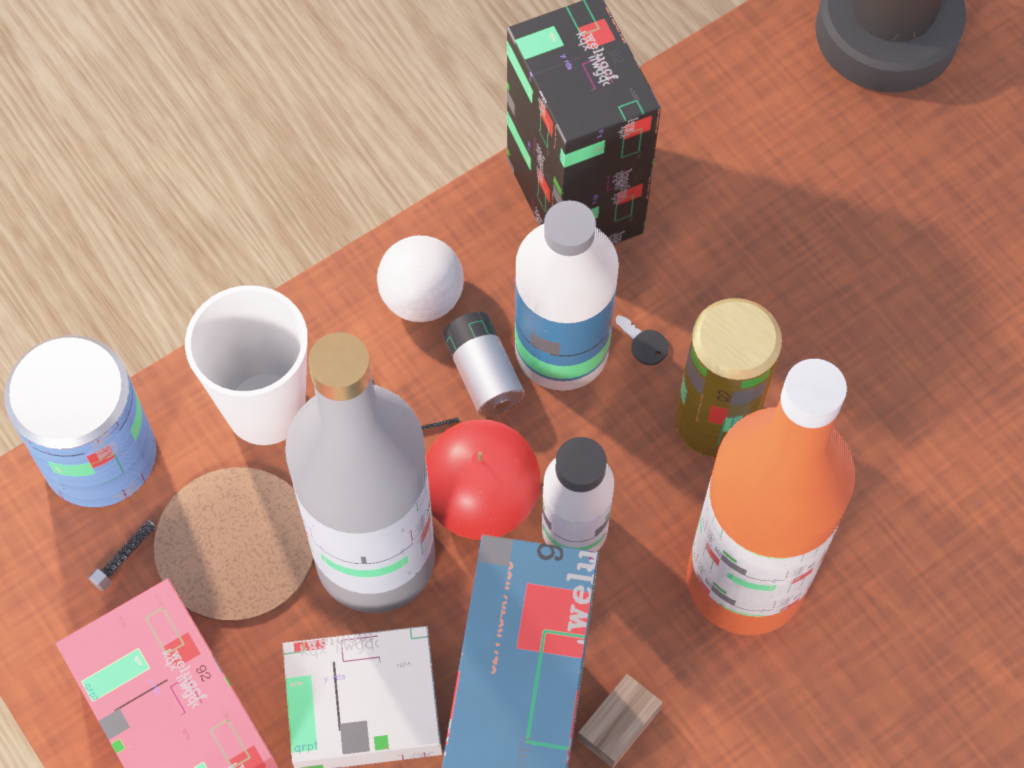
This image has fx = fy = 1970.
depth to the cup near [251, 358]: 1.28 m
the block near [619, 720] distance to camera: 1.19 m
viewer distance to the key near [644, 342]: 1.31 m
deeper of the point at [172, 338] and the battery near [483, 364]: the point at [172, 338]
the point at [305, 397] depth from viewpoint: 1.27 m
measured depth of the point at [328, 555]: 1.15 m
